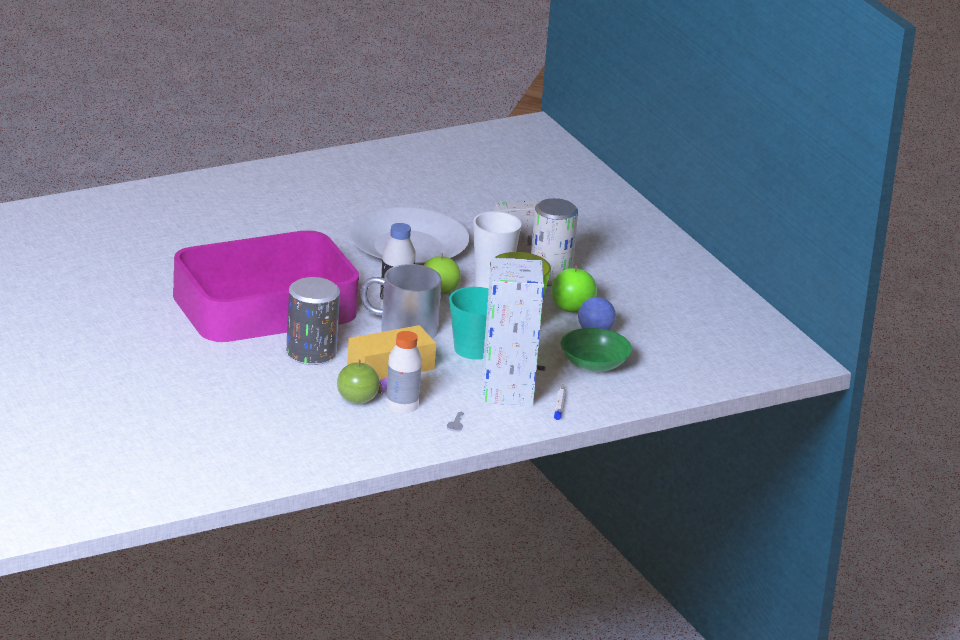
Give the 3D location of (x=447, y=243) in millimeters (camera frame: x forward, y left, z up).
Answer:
(5257, 51, 119)

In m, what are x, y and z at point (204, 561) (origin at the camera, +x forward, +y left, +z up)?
(5.644, 0.461, -0.404)

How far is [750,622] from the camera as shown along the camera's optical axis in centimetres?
540.3

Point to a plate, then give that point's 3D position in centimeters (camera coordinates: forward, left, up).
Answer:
(423, 237), at (527.7, 8.8, 12.9)

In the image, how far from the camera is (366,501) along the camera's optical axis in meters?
5.843

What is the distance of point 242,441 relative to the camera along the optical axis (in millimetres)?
4713

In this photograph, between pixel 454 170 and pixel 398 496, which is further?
pixel 398 496

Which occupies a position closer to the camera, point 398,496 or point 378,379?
point 378,379

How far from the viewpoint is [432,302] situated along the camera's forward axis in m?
4.968

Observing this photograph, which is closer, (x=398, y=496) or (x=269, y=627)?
(x=269, y=627)

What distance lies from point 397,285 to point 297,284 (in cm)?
19.3

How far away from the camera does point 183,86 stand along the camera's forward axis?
7247 millimetres

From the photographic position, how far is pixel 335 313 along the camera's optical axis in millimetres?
4888

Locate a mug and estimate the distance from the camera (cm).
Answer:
(407, 298), 495.1 cm

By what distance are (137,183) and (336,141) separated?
5.616 ft

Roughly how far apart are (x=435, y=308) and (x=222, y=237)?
43.7 cm

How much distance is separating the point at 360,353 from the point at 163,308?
34.6 cm

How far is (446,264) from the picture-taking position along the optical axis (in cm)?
509.9

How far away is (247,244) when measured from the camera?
5094 mm
